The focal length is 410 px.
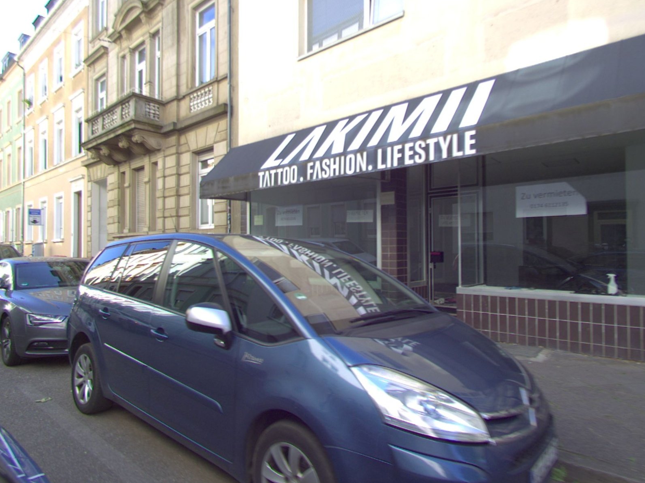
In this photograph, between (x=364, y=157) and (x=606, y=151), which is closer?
(x=364, y=157)

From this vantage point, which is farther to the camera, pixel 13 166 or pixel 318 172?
pixel 13 166

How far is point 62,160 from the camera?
59.7ft

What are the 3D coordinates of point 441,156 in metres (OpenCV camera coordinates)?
(1.48, -1.03, 5.01)

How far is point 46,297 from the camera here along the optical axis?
538 centimetres

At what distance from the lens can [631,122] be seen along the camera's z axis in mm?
3781

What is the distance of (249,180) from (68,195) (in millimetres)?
14047

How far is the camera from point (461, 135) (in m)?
4.88

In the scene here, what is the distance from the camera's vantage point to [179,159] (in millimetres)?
11349

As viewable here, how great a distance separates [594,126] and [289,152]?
15.0 ft

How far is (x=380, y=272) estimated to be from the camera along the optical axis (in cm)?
333

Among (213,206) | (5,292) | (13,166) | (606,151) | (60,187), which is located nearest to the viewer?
(5,292)

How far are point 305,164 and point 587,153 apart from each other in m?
5.76

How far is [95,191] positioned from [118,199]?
3.02 m

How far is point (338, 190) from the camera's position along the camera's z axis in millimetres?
11850

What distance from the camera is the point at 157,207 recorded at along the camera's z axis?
470 inches

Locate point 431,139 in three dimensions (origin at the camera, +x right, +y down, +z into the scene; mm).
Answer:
(1383, -1265, 5122)

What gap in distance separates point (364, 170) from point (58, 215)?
1852 cm

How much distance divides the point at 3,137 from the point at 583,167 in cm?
3170

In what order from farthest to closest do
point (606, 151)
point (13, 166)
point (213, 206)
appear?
point (13, 166) → point (213, 206) → point (606, 151)

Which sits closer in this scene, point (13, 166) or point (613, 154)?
point (613, 154)

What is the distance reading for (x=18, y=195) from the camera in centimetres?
2349

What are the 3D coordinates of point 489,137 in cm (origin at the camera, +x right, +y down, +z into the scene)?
(190, -115, 459)
